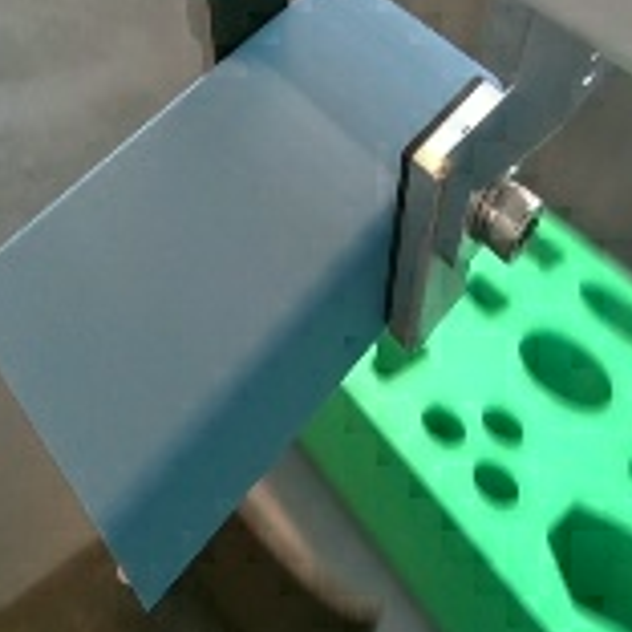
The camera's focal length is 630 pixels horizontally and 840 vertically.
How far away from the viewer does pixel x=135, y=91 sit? Around 45.6 cm.
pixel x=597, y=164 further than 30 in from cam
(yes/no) no
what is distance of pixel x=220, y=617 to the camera That's 26.4 cm.
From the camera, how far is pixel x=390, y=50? About 13.2 cm from the camera.
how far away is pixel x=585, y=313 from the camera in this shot It's about 38.7 cm away.
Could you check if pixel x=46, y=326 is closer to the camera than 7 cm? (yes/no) no
